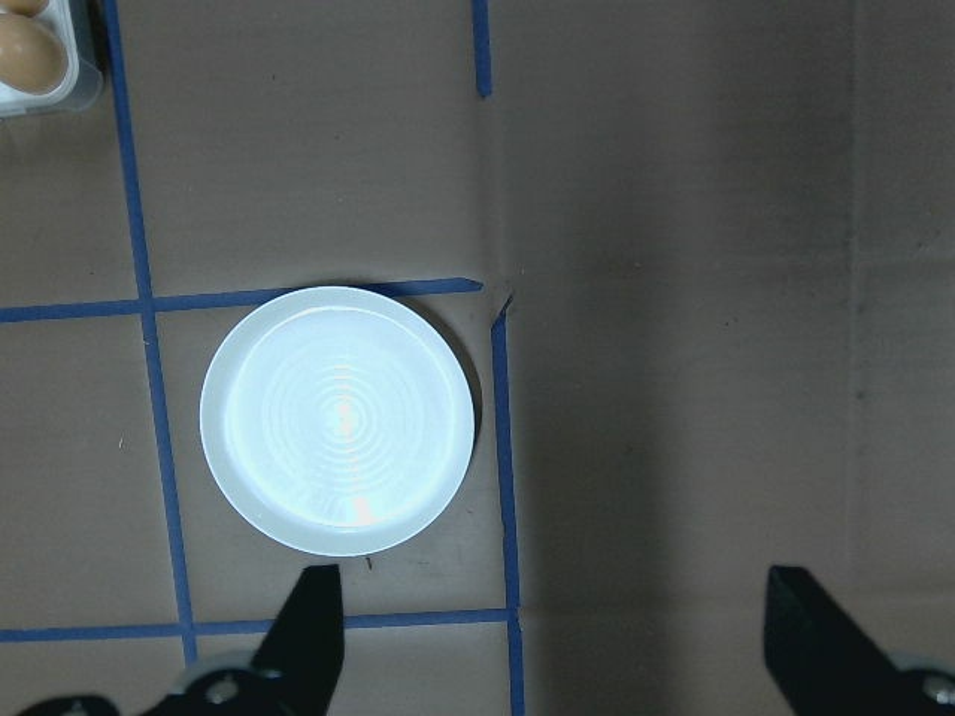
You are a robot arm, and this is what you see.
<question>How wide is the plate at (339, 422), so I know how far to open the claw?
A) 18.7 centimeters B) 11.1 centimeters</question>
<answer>A) 18.7 centimeters</answer>
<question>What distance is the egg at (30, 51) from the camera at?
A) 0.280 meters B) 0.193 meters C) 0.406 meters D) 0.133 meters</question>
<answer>C) 0.406 meters</answer>
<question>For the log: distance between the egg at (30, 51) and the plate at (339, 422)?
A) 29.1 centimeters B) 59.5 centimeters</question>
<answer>A) 29.1 centimeters</answer>
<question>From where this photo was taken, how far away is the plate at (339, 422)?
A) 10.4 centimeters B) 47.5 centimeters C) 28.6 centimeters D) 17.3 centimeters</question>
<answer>B) 47.5 centimeters</answer>
